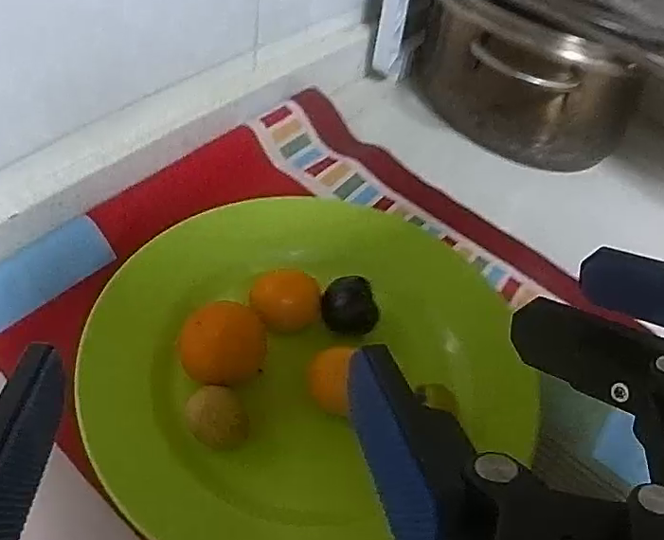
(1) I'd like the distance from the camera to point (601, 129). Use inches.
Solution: 15.9
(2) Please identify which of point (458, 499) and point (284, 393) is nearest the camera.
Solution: point (458, 499)
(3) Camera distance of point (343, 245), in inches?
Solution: 12.8
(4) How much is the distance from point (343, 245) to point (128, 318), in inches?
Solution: 4.9
